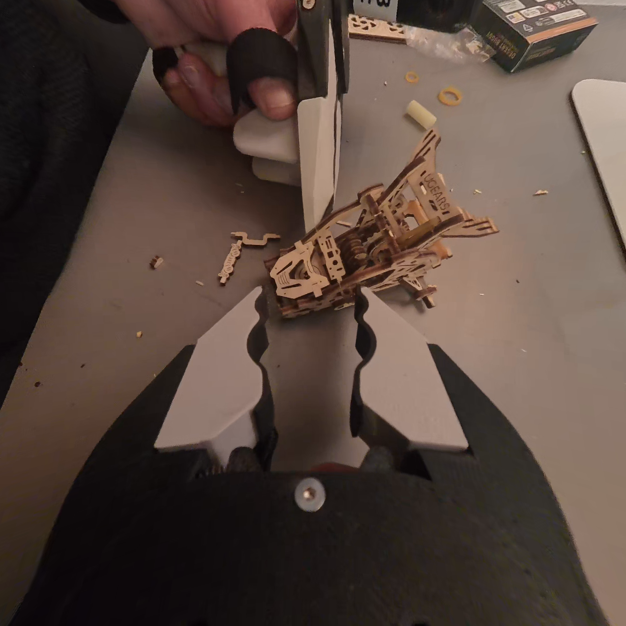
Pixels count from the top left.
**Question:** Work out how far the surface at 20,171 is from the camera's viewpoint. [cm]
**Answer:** 14.3 cm

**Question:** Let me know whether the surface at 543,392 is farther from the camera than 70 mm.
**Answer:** yes

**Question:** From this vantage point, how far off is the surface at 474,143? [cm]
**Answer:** 22.3 cm

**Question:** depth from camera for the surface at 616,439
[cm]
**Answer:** 15.2 cm

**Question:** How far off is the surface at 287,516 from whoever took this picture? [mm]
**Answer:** 46 mm

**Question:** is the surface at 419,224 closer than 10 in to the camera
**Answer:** yes

